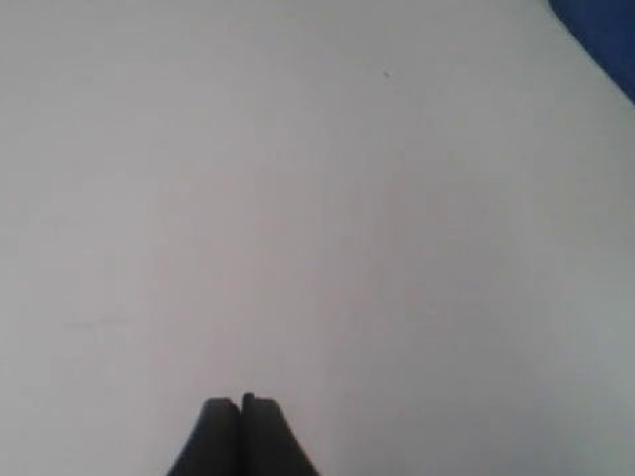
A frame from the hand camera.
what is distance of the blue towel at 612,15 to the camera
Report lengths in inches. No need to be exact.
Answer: ~16 inches
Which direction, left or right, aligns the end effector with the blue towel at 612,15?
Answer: right
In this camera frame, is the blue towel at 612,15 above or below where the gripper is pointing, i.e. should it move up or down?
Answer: up
